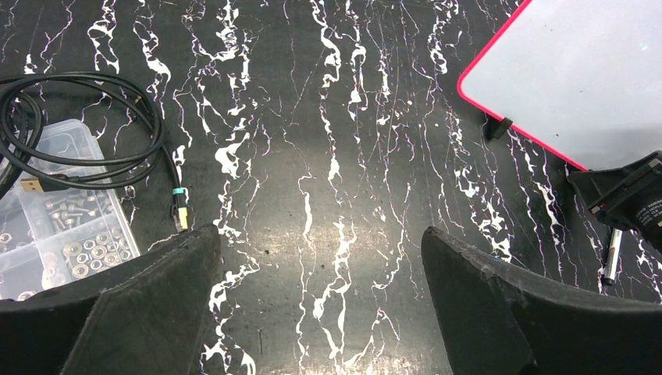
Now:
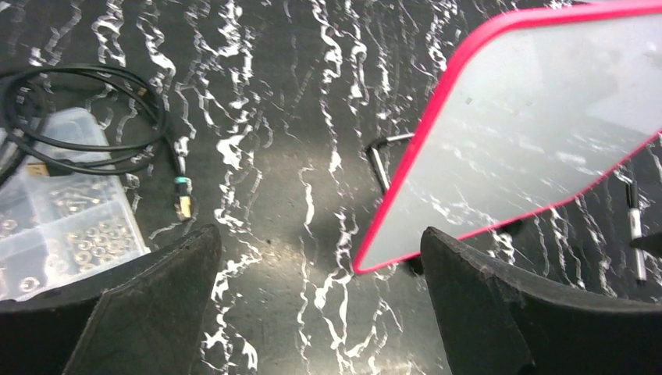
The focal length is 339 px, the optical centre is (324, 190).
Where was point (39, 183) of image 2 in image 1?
[34, 197]
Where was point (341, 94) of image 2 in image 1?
[340, 100]
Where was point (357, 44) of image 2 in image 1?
[356, 46]
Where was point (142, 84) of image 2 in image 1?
[137, 91]
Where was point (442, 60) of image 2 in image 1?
[443, 63]
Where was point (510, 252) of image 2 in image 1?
[507, 259]
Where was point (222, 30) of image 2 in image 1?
[219, 34]
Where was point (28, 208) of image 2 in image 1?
[24, 221]
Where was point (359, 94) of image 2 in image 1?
[358, 99]
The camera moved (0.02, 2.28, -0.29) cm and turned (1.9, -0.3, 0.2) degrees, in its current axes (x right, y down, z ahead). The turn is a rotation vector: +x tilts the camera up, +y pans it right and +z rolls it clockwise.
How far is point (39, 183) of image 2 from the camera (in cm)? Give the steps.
Match in image 1: (34, 197)
Lens distortion: small
With the camera's turn undone = (34, 197) rotated by (-1.9, 0.3, -0.2) degrees = (37, 209)
Parallax in y = 209 − 183 = 26 px
Pixels from centre = 209 − 190 = 19 px
Depth = (focal length × move down − pixels from centre × move ahead) ÷ parallax = (339 × 2.28 − 19 × (-0.29)) ÷ 26 = (772.92 − (-5.51)) ÷ 26 = 778.43 ÷ 26 = 29.9 cm
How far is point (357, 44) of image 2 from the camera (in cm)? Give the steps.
Match in image 1: (356, 46)
Lens distortion: small
With the camera's turn undone = (356, 46) rotated by (-1.9, 0.3, -0.2) degrees = (357, 59)
Parallax in y = 59 − 44 = 15 px
Pixels from centre = 59 − 190 = -131 px
Depth = (focal length × move down − pixels from centre × move ahead) ÷ parallax = (339 × 2.28 − (-131) × (-0.29)) ÷ 15 = (772.92 − 37.99) ÷ 15 = 734.93 ÷ 15 = 49.0 cm
